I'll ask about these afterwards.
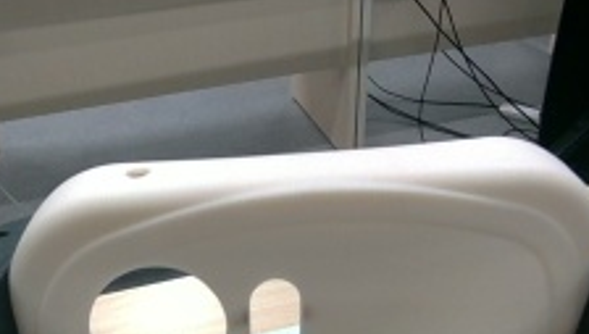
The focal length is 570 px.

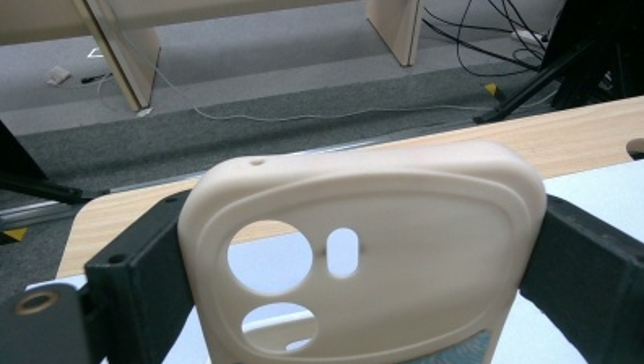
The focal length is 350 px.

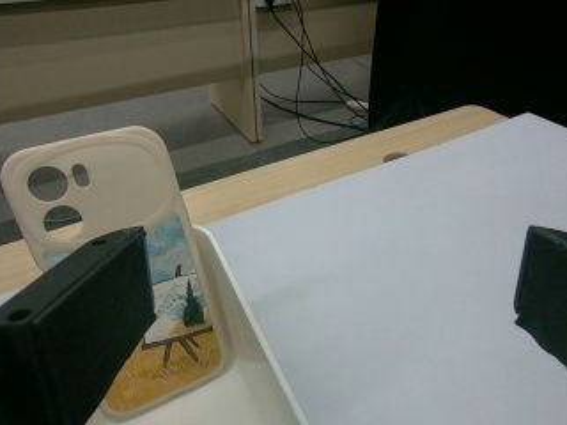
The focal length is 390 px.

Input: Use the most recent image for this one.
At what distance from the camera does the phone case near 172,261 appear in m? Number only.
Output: 0.23
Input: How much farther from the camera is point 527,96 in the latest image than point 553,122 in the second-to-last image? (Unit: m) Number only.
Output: 0.71
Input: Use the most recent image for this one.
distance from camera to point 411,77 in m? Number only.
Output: 1.39
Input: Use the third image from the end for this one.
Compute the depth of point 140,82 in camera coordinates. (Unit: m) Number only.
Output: 1.58
